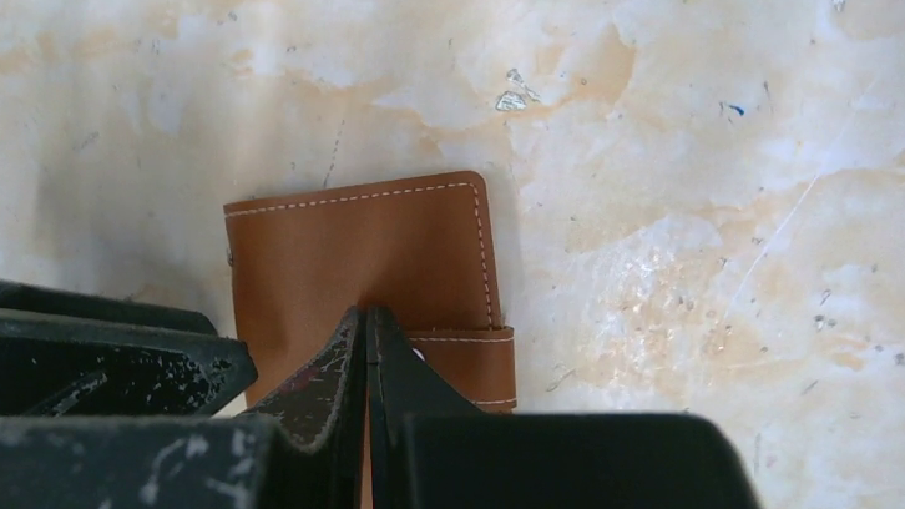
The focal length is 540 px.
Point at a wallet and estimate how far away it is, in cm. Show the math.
Location: (375, 245)
Edges: (236, 318), (498, 289)
Span in the image = √((498 - 236)² + (318 - 289)²) = 264 px
True span ≈ 8.1 cm
Depth = focal length · true span / span in the image = 540 · 8.1 / 264 = 16.6 cm
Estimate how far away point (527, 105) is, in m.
0.15
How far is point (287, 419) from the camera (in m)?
0.07
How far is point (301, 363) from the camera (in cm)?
16.7
